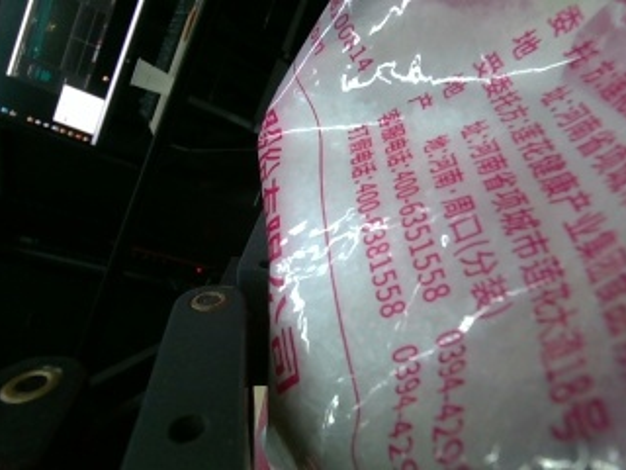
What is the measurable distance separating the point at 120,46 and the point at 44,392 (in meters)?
2.328

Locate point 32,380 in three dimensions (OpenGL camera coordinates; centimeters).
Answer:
(-4.3, -2.2, -6.7)

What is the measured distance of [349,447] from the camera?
67 mm

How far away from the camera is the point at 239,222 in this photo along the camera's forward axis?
1.756 meters

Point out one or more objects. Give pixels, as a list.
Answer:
- bag (513,243)

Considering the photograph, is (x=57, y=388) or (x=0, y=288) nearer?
(x=57, y=388)

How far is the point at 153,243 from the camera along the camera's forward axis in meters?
1.912

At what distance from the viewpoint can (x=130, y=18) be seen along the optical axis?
2012 millimetres

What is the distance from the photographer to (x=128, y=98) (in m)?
2.100

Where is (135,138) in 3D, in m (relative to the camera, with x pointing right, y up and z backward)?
(-0.876, 0.482, -2.168)

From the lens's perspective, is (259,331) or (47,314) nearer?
(259,331)

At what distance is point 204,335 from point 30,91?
7.880ft

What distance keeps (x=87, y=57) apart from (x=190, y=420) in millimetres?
2362

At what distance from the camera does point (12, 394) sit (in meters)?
0.063

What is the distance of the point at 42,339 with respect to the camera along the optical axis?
2.000m

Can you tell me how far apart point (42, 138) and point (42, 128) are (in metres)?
0.090

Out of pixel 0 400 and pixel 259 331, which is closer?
pixel 0 400

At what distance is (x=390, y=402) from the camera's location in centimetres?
6.4
